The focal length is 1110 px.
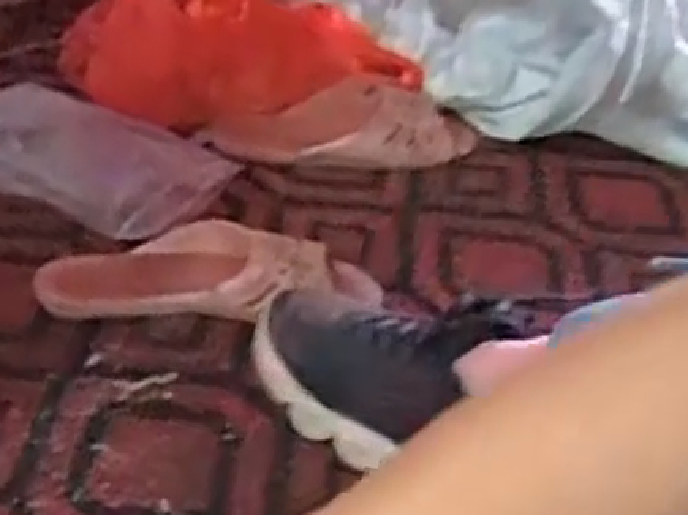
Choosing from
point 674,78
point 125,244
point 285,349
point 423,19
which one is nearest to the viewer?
point 285,349

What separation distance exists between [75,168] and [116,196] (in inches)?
1.41

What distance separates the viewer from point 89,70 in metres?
0.907

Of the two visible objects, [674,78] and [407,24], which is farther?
[407,24]

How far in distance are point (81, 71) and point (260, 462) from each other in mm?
426

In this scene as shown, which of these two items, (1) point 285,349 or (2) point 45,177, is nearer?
(1) point 285,349

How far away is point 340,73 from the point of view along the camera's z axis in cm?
94.8

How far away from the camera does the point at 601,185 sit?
2.837 feet

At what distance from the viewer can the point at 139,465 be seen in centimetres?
61.7

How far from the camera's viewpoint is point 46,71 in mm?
984

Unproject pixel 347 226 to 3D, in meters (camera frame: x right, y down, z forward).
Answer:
(0.003, -0.023, 0.832)

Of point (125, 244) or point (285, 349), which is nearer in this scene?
point (285, 349)

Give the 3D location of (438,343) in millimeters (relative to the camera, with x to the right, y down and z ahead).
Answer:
(50, 45, 580)

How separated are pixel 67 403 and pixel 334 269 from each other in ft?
0.630

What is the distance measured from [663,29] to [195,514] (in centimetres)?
47.9

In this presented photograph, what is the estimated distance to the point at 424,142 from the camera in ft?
2.841

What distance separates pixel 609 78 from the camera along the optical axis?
0.814 meters

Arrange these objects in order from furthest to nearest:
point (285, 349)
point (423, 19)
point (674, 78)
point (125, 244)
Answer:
point (423, 19)
point (674, 78)
point (125, 244)
point (285, 349)

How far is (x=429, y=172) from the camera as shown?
891mm

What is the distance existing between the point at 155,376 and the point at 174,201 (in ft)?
0.527

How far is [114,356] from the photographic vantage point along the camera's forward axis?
688 mm

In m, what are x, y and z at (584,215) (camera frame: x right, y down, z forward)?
(0.181, -0.031, 0.832)

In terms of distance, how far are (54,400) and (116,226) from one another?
175mm
